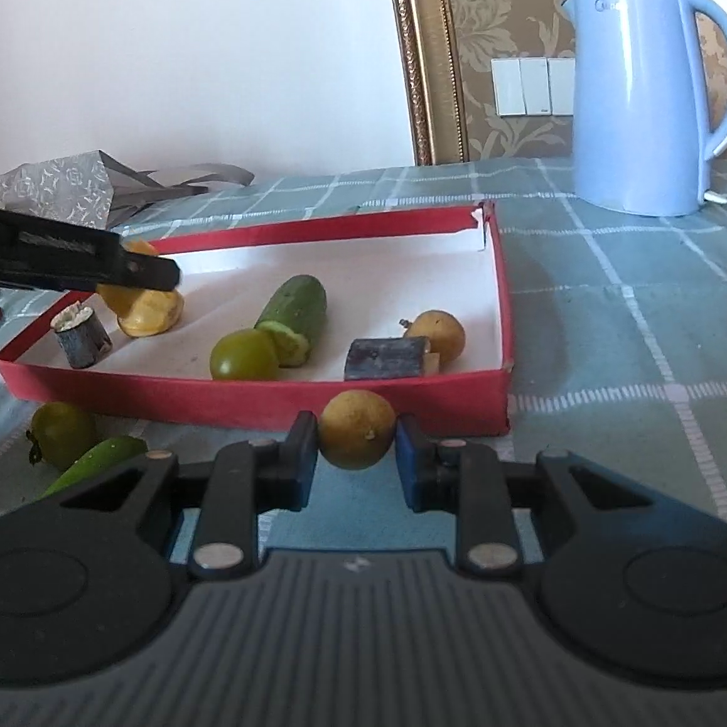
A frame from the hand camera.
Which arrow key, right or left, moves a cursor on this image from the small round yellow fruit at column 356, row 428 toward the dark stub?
left
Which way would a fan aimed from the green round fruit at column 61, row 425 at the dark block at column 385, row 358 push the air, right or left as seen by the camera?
right
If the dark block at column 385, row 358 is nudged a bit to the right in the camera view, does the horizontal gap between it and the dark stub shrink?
no
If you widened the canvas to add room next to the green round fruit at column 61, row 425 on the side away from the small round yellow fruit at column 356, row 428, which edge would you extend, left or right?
left
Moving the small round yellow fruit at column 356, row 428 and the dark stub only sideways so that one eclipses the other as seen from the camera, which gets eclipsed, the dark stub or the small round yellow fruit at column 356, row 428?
the dark stub
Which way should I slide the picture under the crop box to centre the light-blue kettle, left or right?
left
